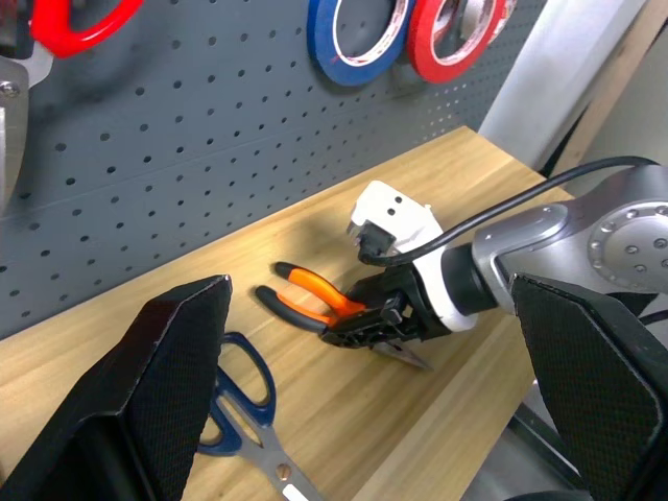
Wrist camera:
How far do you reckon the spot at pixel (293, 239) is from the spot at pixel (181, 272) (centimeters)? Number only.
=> 11.2
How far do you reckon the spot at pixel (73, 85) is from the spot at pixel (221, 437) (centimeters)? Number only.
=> 23.1
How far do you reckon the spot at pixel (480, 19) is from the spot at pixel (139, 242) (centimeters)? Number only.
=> 37.7
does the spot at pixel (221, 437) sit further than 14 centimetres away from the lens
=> Yes.
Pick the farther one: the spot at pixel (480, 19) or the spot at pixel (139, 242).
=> spot at pixel (480, 19)
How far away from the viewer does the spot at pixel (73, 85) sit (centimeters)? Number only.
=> 21.2
